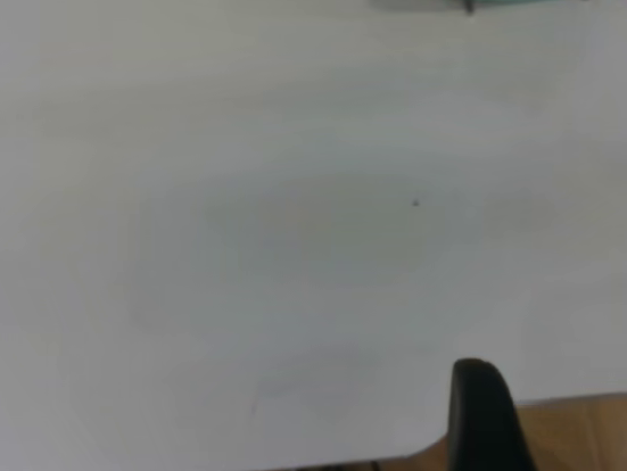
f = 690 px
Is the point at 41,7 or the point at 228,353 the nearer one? That's the point at 228,353.
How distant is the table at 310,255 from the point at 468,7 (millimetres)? Roughly 218mm in a straight line.
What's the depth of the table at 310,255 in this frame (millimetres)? 436mm, roughly.
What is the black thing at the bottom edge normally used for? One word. Gripping
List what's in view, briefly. White surface, black gripper finger, greenish item, brown wood-like area
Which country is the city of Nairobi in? Nairobi is in Kenya.
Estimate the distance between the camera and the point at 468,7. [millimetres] The camera is 500mm from the point at 468,7.
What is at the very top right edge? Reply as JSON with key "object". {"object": "partly visible greenish item"}
